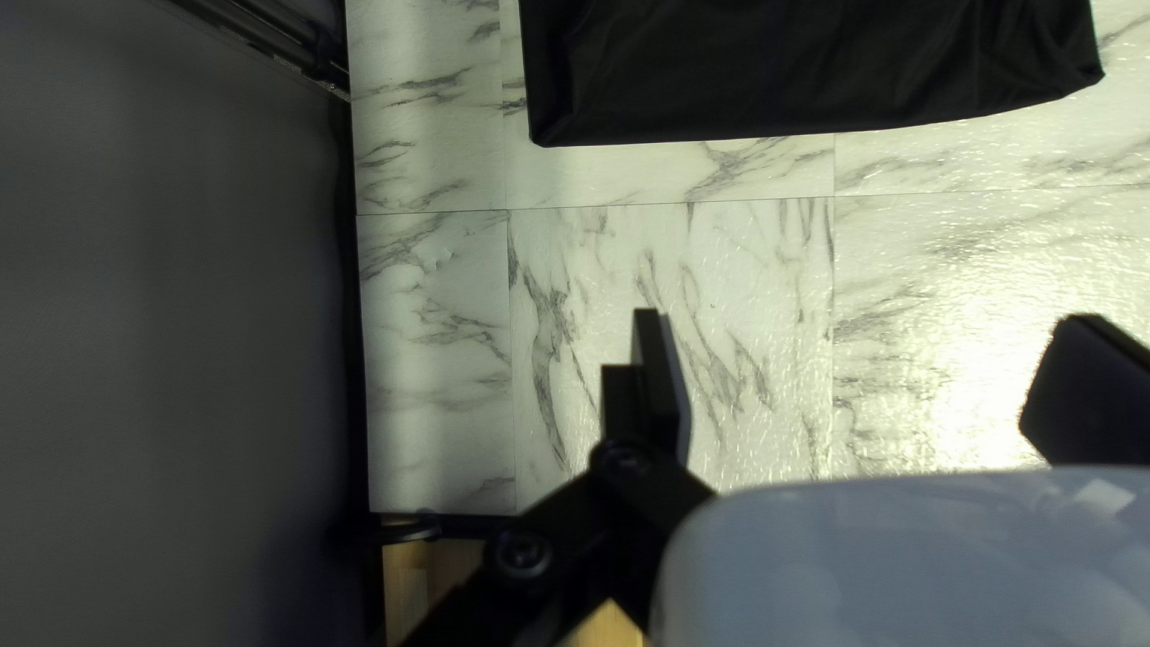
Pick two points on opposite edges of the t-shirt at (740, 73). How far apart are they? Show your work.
Real span ≈ 50.0 cm
Opposite edges: (524, 73), (1103, 73)
Apparent span = 1103 − 524 = 579 px
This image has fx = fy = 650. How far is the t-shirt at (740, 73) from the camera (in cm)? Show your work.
Distance from the camera = focal length × real span ÷ apparent span = 650 × 50.0 ÷ 579 = 56.1 cm
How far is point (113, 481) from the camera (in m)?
0.41
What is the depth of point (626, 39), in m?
0.60
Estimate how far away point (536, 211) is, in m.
0.63
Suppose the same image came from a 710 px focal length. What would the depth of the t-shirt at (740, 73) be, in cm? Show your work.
Distance from the camera = focal length × real span ÷ apparent span = 710 × 50.0 ÷ 579 = 61.3 cm
